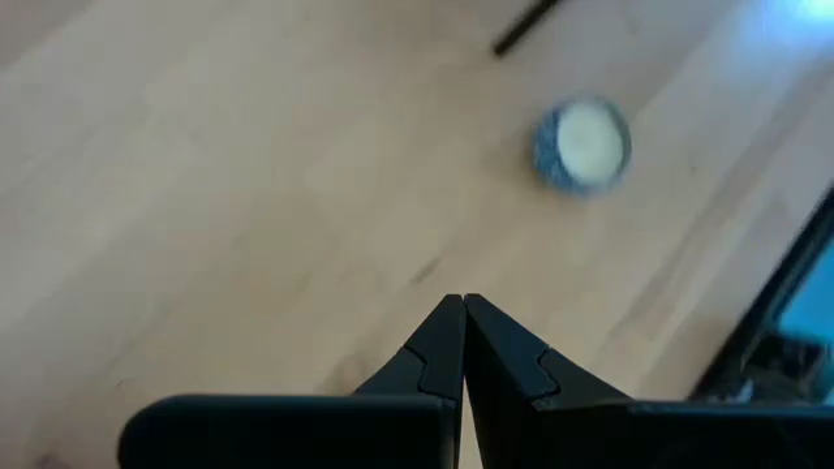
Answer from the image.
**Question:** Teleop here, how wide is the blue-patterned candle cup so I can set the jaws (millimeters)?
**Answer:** ~67 millimeters

